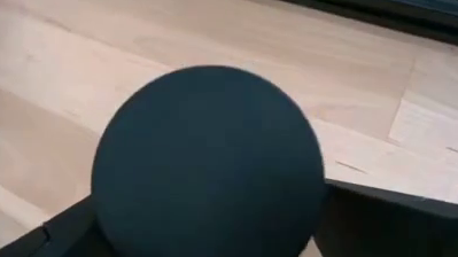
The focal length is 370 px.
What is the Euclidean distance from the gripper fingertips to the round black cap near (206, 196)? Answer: 3.9 cm.
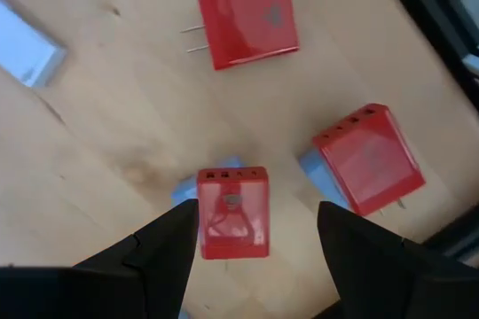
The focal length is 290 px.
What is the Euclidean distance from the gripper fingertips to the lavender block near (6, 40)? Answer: 20.5 cm.
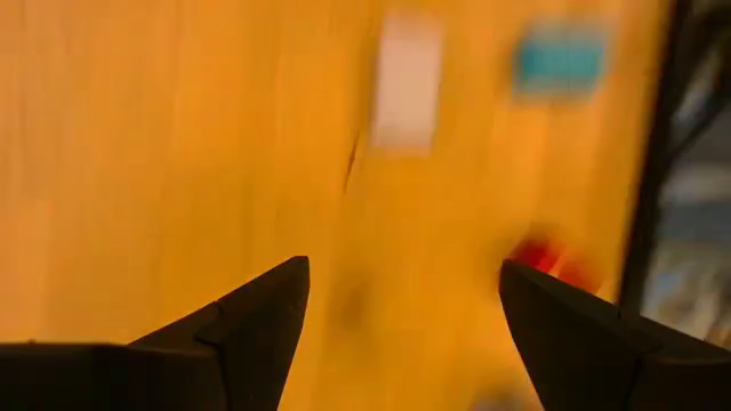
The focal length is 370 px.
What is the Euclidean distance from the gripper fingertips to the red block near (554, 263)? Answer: 17.4 cm.
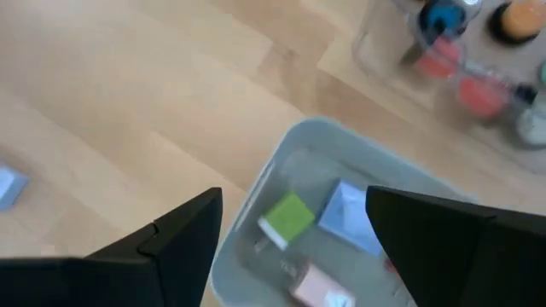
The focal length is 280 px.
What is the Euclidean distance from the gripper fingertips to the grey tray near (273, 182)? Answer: 15.2 cm.
